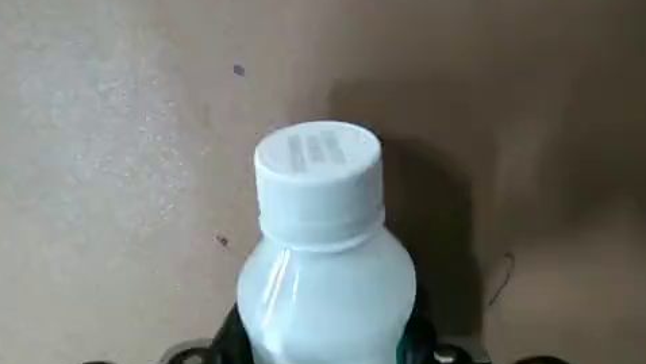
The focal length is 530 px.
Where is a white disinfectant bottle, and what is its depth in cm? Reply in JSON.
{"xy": [326, 284], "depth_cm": 11.3}
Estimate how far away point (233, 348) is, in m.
0.12
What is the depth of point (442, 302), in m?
0.16
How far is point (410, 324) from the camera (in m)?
0.12
